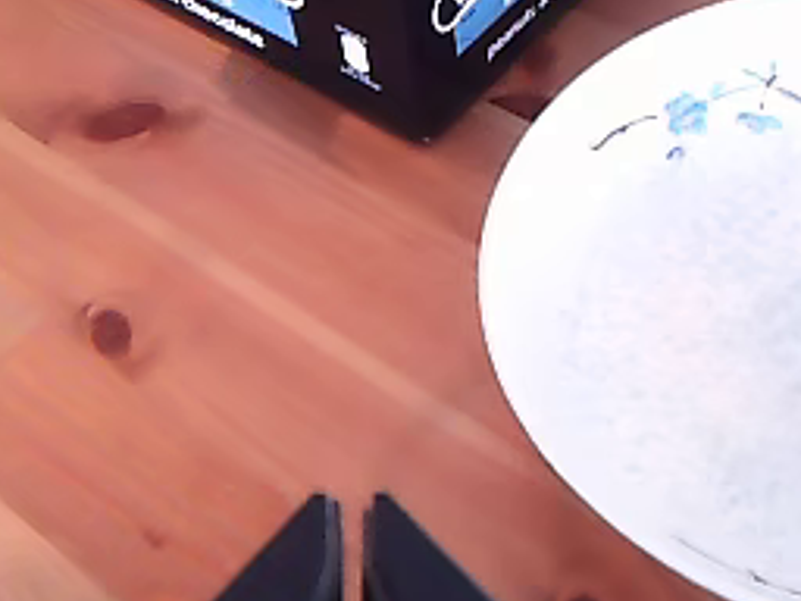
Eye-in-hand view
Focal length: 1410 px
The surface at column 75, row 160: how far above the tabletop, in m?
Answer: 0.000m.
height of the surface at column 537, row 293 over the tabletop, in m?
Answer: 0.025m.
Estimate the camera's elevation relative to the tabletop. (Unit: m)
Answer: 0.317m.
